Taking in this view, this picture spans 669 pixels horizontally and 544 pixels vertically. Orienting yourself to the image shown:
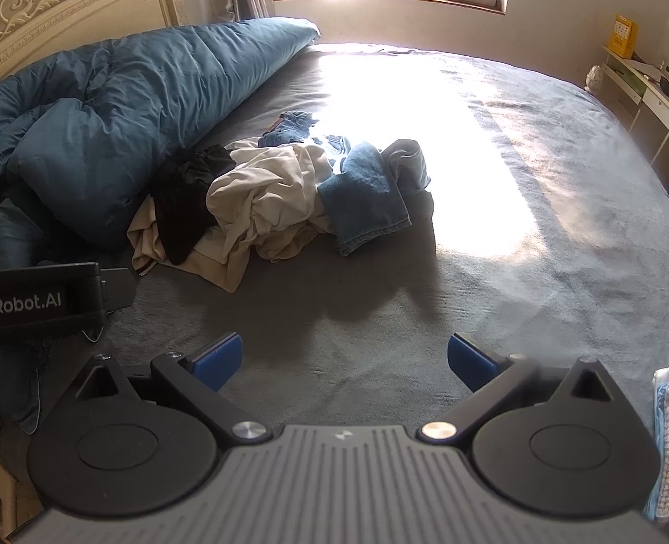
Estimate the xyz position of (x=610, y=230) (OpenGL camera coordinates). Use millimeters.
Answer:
(628, 95, -532)

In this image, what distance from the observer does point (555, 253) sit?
1.707 ft

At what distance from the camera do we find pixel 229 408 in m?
0.068

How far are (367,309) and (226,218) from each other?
263mm

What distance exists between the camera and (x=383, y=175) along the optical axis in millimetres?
494

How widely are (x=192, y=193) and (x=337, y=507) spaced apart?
549mm

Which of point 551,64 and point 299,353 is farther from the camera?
point 551,64

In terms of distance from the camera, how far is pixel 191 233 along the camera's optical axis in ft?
1.700

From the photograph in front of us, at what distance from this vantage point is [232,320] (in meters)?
0.507

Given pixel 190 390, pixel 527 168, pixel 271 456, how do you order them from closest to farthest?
1. pixel 271 456
2. pixel 190 390
3. pixel 527 168

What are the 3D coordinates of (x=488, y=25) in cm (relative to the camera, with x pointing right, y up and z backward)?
(89.5, 146.6, -133.4)

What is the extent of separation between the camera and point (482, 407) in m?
0.065

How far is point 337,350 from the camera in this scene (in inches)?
18.83

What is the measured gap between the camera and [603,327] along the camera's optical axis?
43.0cm

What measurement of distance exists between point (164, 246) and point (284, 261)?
0.224 m

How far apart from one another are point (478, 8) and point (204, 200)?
1.941m

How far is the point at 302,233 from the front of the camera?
1.700 feet

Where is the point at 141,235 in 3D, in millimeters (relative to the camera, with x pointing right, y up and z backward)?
(-368, 70, -535)

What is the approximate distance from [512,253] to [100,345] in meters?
0.776

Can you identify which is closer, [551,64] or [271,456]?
[271,456]

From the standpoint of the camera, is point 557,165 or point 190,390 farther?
point 557,165

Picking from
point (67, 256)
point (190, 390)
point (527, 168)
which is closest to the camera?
point (190, 390)

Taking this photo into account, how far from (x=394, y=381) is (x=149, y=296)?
44.2 centimetres
